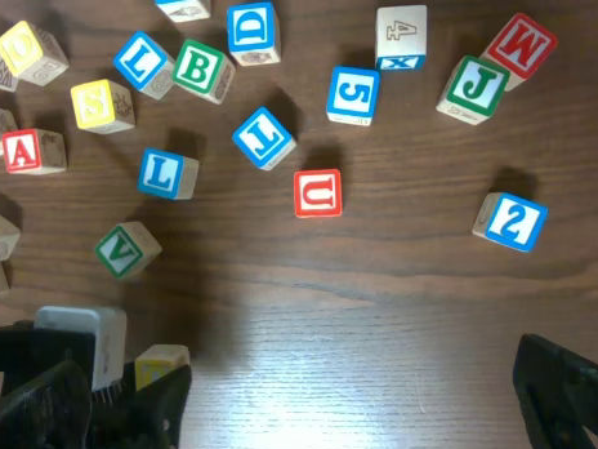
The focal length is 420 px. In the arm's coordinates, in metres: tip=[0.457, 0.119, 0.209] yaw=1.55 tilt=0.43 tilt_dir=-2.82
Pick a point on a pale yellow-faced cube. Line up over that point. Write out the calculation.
Pale yellow-faced cube: pixel (103, 109)
Going straight down, the gripper lands at: (332, 271)
Error right in the image ≈ -0.159 m
Error up in the image ≈ 0.115 m
Image right, in the arm's axes = (cos(yaw), sin(yaw)) = (cos(1.55), sin(1.55)) = (0.021, 1.000)
Image up, in the arm's axes = (-sin(yaw), cos(yaw)) = (-1.000, 0.021)
Move = error right * image right + error up * image up = -0.159 * (0.021, 1.000) + 0.115 * (-1.000, 0.021) = (-0.118, -0.157) m
Goal = tip + move = (0.457, 0.119) + (-0.118, -0.157) = (0.339, -0.038) m
Length of the move = sqrt((-0.118)^2 + (-0.157)^2) = 0.196 m
Lined up before moving (within 0.02 m)? 0.196 >= 0.02, so no
